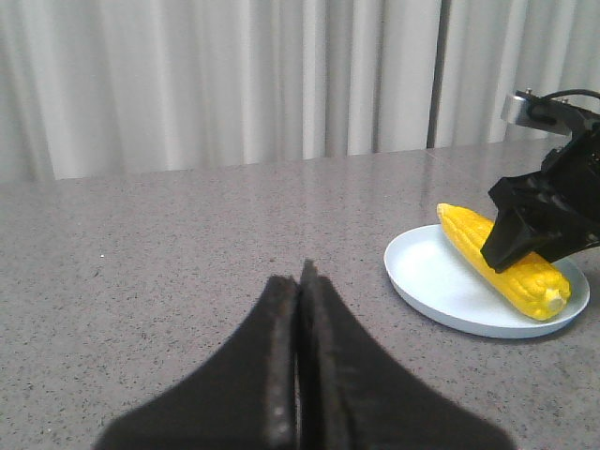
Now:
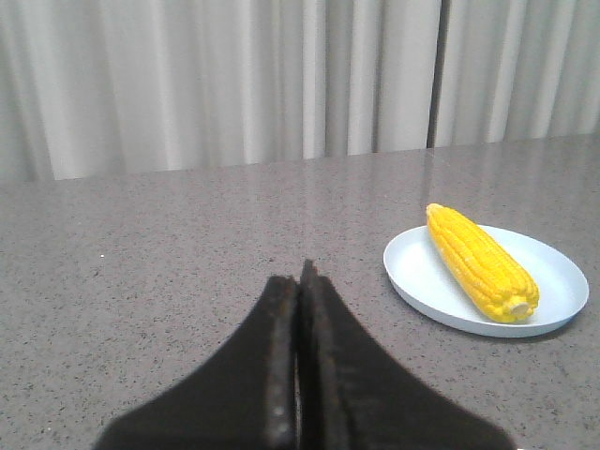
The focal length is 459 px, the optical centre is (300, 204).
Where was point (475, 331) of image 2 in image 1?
[476, 332]
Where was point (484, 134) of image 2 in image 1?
[484, 135]
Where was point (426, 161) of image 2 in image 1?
[426, 162]
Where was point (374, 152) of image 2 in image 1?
[374, 152]
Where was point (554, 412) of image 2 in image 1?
[555, 414]
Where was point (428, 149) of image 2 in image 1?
[429, 149]
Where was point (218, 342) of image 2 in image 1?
[219, 343]
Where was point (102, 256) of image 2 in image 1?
[102, 256]
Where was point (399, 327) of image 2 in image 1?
[400, 328]
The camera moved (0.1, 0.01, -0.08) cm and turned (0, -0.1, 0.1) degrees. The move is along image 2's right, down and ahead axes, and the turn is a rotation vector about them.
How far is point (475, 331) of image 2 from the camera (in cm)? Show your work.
In image 1: (476, 332)
Lens distortion: small
Corrected for the turn = (476, 332) rotated by (0, 0.1, -0.1) degrees = (477, 332)
Shift in x = 477 - 475 = 2 px, too small to triangulate
Estimated depth: about 38.1 cm
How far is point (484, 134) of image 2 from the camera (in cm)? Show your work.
In image 1: (484, 135)
Lens distortion: small
Corrected for the turn = (484, 135) rotated by (0, 0.1, -0.1) degrees = (485, 135)
Shift in x = 485 - 484 = 1 px, too small to triangulate
Estimated depth: about 91.2 cm
